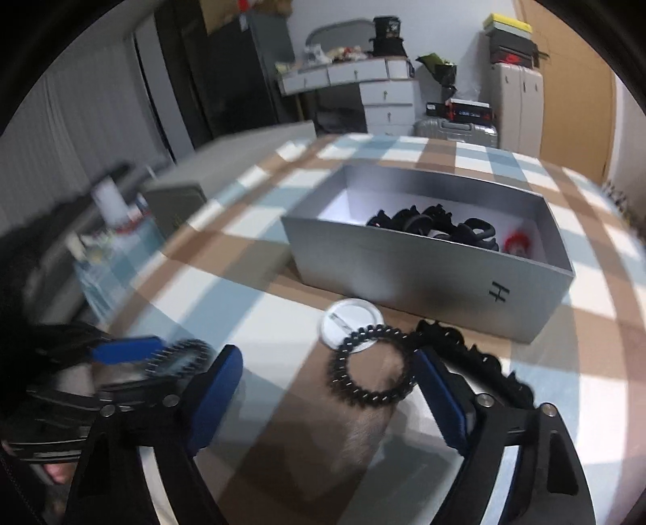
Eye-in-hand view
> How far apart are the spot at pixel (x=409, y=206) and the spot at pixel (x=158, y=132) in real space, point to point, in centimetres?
340.4 centimetres
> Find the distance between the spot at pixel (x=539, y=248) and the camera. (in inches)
5.3 inches
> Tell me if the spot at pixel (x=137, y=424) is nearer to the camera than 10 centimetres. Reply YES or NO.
YES
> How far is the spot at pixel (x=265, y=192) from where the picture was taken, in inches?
14.1 inches
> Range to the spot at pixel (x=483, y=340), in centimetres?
13.6 centimetres
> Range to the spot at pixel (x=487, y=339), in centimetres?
13.6 centimetres
